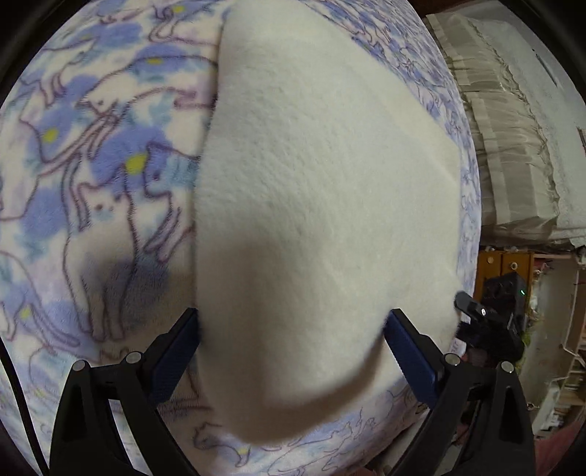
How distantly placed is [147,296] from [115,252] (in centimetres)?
3.3

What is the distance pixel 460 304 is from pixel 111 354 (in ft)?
0.962

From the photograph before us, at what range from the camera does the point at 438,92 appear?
1.034 ft

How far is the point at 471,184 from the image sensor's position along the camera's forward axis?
358mm

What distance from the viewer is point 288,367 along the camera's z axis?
0.094 metres

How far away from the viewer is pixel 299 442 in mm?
163

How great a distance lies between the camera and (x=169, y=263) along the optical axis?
12.3 cm

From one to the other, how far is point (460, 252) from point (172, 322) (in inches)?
16.58

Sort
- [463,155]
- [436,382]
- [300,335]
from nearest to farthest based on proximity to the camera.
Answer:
[436,382] → [300,335] → [463,155]

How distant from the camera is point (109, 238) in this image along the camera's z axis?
0.335ft

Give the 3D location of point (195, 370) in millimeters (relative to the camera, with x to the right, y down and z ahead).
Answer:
(-65, 82, 127)

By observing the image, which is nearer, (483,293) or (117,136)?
(117,136)

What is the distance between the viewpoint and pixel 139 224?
0.370ft

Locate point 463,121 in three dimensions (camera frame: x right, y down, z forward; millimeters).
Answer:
(424, -315, 370)

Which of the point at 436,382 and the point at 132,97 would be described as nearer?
the point at 436,382

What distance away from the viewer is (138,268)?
11.3cm

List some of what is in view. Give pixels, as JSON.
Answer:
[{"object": "pale curtain", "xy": [513, 127]}, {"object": "fleece blanket", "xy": [95, 171]}, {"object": "cream garment", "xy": [315, 190]}, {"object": "orange cabinet", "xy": [501, 261]}]

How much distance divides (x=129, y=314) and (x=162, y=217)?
6.4cm
